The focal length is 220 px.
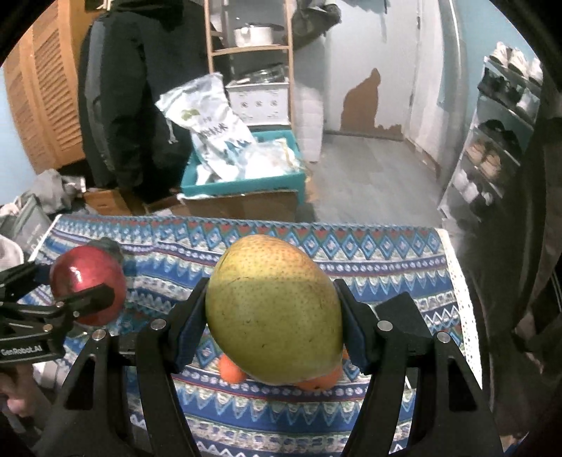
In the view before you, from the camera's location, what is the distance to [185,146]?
0.661 m

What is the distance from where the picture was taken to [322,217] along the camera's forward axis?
0.952 meters

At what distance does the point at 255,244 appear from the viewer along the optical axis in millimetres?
98

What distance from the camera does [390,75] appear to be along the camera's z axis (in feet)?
3.705

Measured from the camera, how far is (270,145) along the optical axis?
0.551 m

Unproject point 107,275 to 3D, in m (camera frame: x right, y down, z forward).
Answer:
(-0.128, 0.037, 0.131)

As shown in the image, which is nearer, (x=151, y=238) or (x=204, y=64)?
(x=151, y=238)

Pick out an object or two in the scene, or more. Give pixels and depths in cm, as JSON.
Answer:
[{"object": "yellow-green pear", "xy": [274, 309], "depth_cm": 7.8}, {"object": "dark coat", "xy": [130, 105], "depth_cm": 48.4}]

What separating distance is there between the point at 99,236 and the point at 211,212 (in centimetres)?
34.5

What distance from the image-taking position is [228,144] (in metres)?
0.608

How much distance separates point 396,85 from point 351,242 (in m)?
1.579

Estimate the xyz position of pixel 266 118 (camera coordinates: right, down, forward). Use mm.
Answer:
(-20, -402, 730)

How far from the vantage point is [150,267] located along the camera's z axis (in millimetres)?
350

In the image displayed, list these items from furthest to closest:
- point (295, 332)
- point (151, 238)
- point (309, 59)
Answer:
1. point (309, 59)
2. point (151, 238)
3. point (295, 332)

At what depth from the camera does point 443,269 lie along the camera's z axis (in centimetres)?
30.8

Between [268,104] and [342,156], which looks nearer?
[268,104]

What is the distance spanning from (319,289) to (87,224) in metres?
0.669
